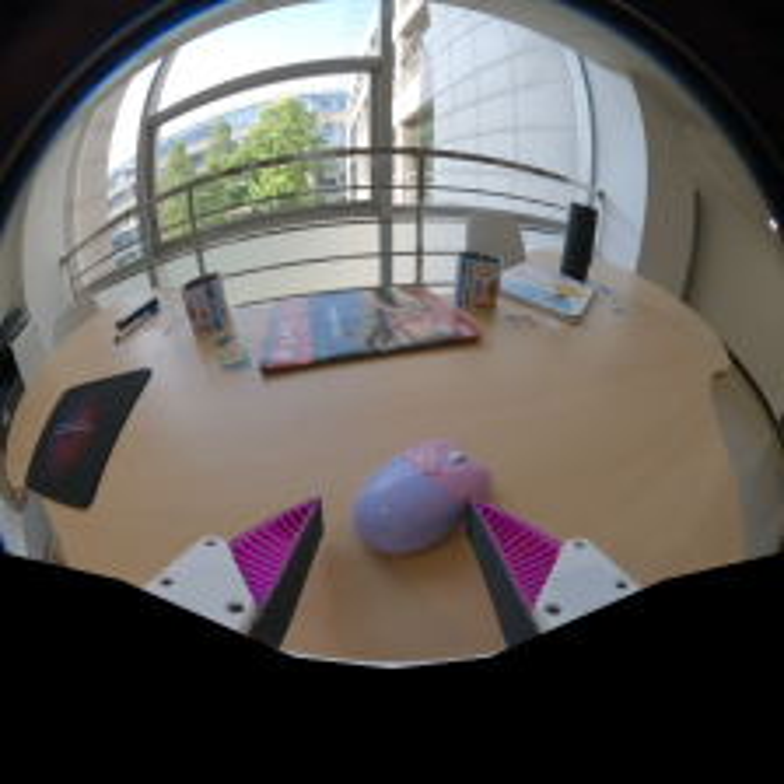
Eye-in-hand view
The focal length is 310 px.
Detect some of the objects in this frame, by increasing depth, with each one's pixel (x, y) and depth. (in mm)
- purple computer mouse: [418, 495], 174 mm
- colorful board game box: [379, 320], 425 mm
- white illustrated booklet: [530, 285], 558 mm
- black cylindrical speaker: [579, 243], 597 mm
- white chair: [495, 232], 1299 mm

